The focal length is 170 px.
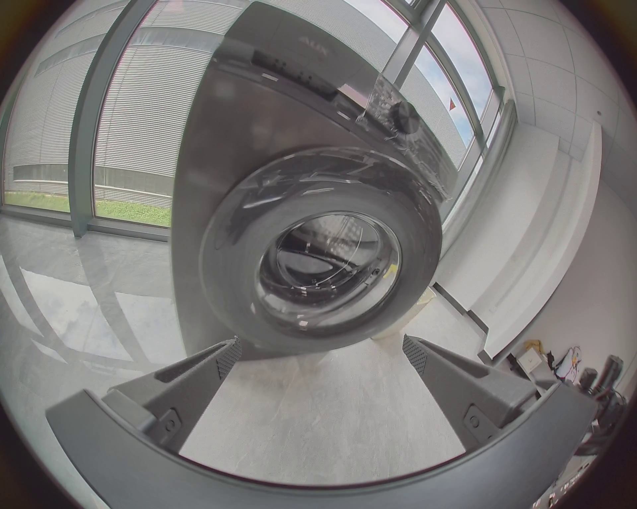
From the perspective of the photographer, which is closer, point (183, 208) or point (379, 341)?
point (183, 208)

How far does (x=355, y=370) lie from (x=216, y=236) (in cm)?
77.4

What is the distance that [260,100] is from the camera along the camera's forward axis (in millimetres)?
159

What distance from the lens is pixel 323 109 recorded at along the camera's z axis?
189 mm

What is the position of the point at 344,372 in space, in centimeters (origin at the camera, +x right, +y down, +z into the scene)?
(11.5, 51.0, 64.2)

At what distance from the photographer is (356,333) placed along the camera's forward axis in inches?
16.65

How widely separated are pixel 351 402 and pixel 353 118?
84.2cm

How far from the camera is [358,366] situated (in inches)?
27.50

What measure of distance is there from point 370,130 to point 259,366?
72.9cm

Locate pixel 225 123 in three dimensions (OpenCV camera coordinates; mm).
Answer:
(-112, -159, 162)

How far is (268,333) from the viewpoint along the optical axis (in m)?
0.356

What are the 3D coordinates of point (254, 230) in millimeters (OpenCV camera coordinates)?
(-86, -32, 228)

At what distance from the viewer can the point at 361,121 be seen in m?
0.212

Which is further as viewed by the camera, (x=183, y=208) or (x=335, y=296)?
(x=335, y=296)

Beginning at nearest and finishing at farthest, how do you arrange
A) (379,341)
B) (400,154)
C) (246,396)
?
1. (400,154)
2. (246,396)
3. (379,341)

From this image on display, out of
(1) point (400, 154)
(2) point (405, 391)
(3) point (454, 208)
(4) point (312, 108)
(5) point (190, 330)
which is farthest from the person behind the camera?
(3) point (454, 208)

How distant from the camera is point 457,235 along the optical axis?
5.774ft

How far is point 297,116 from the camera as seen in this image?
18.6cm

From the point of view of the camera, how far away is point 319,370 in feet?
2.013

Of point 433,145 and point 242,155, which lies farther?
point 433,145

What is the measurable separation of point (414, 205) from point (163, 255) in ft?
3.490

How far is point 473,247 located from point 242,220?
2.615 metres

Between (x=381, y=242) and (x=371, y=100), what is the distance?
300 mm
